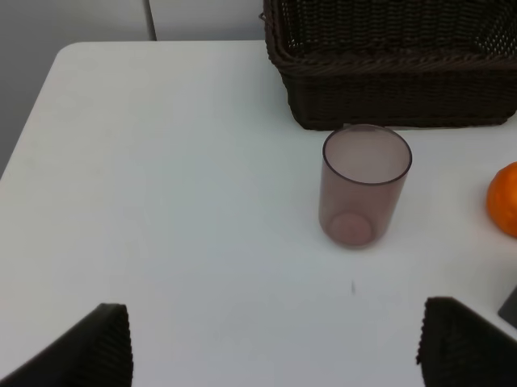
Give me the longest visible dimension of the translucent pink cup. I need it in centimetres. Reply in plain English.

10.4 cm or so.

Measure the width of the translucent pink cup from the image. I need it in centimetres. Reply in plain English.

About 6.3 cm across.

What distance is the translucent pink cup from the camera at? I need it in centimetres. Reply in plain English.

The depth is 40.6 cm.

